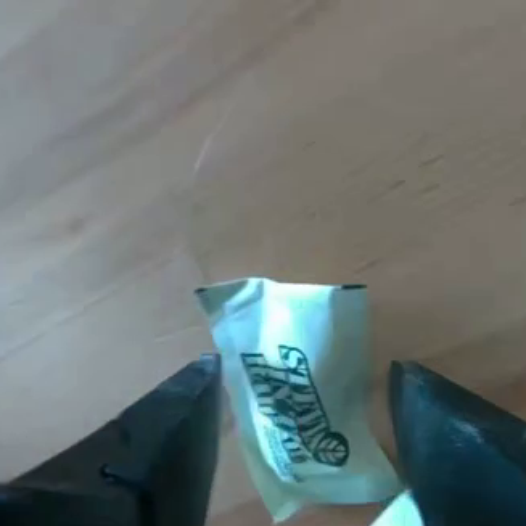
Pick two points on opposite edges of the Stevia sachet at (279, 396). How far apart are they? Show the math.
True span ≈ 2.8 cm
Edges: (231, 406), (367, 380)
Apparent span = √((367 − 231)² + (406 − 380)²) = 138 px
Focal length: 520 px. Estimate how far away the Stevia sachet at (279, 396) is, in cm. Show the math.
Depth = focal length × true span ÷ apparent span = 520 × 2.8 ÷ 138 = 10.6 cm
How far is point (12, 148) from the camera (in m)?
0.09
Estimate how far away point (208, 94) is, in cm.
8.2
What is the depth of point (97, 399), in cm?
11.5
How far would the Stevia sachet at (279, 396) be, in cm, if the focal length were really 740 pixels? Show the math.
Depth = focal length × true span ÷ apparent span = 740 × 2.8 ÷ 138 = 15.0 cm
